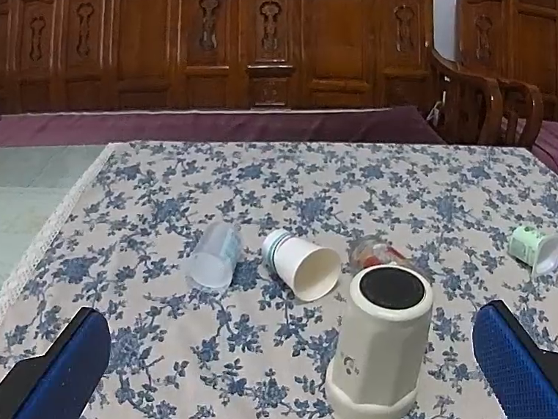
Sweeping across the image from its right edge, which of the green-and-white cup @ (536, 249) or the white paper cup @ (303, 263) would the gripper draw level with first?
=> the green-and-white cup
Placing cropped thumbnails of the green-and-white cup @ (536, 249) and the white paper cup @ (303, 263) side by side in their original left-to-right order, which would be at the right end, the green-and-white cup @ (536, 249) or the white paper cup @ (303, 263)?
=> the green-and-white cup
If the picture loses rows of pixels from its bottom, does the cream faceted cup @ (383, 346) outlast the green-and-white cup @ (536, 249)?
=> no
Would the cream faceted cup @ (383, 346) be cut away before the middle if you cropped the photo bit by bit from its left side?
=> no
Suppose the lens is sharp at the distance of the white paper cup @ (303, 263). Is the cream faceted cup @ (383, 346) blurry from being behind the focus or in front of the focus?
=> in front of the focus
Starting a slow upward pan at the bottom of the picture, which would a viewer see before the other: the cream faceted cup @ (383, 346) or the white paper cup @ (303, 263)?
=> the cream faceted cup
